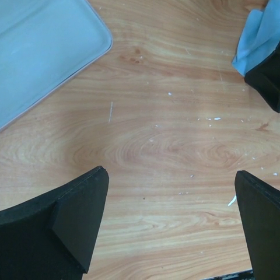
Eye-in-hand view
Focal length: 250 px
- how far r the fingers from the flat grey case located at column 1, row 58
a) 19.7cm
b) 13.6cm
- a)
